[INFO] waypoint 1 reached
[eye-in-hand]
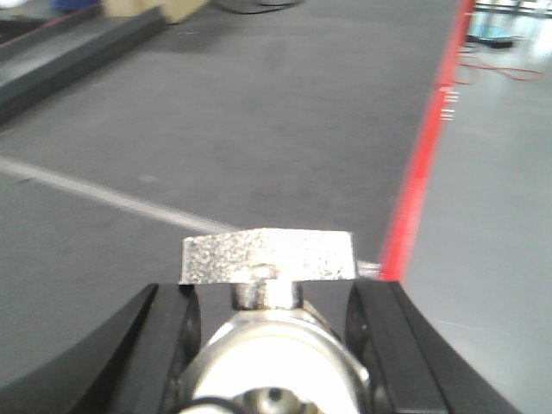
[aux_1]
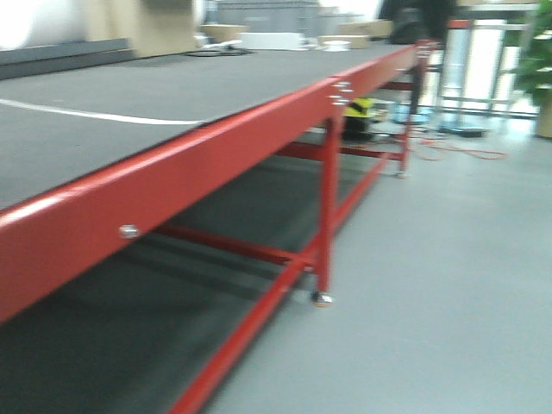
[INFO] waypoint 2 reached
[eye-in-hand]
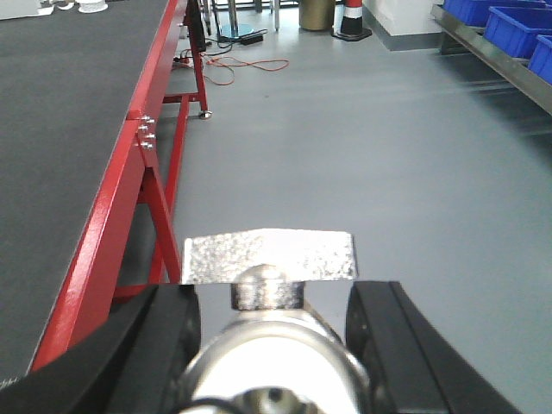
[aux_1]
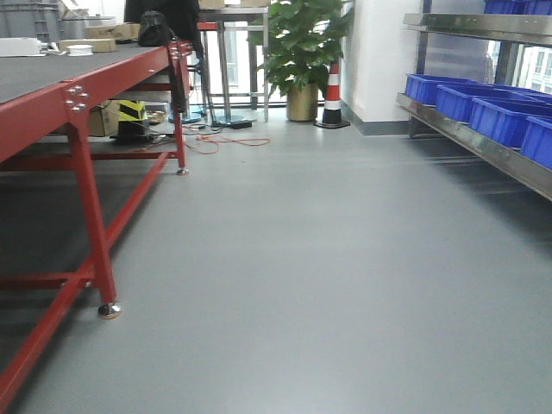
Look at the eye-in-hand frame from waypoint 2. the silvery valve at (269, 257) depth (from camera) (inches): 4.2
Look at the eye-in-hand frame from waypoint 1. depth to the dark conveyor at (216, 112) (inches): 36.1
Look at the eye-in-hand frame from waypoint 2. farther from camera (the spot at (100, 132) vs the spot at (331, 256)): spot at (100, 132)
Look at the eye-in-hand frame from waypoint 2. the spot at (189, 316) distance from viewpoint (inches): 4.2
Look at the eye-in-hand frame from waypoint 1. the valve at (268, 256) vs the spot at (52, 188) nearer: valve at (268, 256)
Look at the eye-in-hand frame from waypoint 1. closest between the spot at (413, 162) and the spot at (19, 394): spot at (19, 394)
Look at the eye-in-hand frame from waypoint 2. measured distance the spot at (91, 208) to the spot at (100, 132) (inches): 8.4
